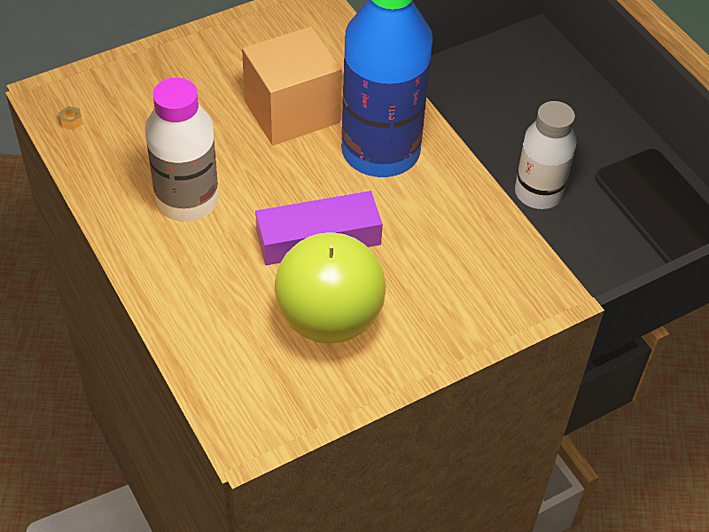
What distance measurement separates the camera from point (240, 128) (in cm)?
98.2

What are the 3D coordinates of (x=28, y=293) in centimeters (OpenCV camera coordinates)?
(-37.9, 3.2, 146.3)

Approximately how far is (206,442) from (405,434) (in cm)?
14.1

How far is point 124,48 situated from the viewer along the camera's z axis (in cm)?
103.2

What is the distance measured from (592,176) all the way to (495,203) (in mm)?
203

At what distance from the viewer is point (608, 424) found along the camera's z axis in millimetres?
1380

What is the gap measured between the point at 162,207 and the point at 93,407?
47.6cm

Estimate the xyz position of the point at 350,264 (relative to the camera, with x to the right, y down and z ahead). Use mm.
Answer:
(-3, -1, 819)

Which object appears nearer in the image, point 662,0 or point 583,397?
point 583,397

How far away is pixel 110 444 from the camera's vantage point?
1.32 meters

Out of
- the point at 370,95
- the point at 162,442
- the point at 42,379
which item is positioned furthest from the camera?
the point at 42,379

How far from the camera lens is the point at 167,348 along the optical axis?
855 millimetres

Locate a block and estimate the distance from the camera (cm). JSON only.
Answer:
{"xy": [292, 85], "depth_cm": 93.1}

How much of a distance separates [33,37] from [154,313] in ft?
7.67

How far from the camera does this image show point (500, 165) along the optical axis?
1119 mm

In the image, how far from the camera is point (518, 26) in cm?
123.1

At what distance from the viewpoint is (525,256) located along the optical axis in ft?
3.00

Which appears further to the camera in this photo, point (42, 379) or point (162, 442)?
point (42, 379)

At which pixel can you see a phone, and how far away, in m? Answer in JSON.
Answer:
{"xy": [658, 202], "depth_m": 1.087}
